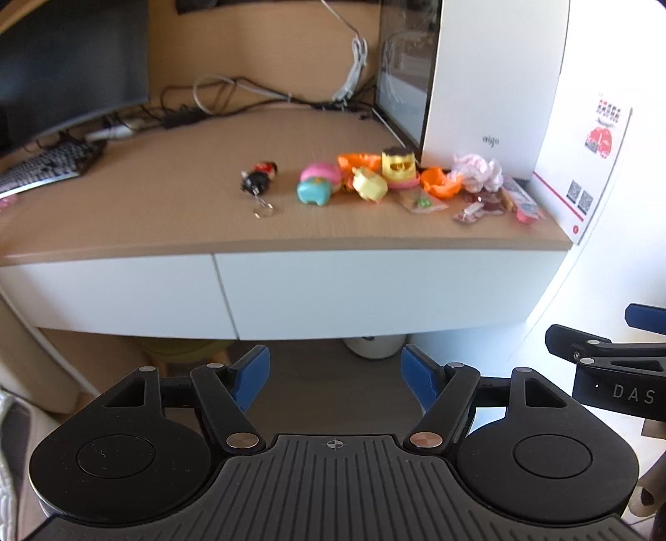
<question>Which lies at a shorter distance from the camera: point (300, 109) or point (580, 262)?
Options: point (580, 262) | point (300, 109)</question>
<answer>point (580, 262)</answer>
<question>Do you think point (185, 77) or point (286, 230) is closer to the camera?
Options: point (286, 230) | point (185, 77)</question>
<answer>point (286, 230)</answer>
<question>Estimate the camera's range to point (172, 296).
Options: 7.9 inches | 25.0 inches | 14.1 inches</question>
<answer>14.1 inches</answer>
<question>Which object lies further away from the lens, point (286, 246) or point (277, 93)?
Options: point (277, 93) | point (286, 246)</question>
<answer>point (277, 93)</answer>
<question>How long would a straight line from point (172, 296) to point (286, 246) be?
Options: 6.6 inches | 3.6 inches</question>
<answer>6.6 inches</answer>
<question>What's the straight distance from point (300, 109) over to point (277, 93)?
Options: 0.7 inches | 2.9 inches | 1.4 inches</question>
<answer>2.9 inches</answer>
